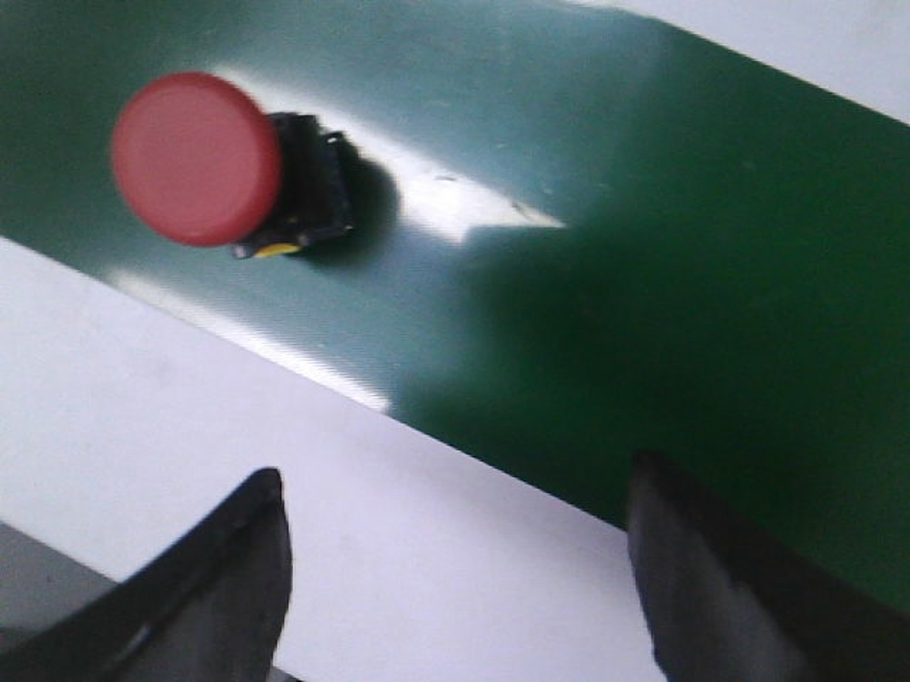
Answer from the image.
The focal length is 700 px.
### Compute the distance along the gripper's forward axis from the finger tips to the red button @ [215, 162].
6.4 centimetres

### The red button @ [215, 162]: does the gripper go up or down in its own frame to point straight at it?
up

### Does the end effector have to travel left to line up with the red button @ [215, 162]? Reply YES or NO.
YES

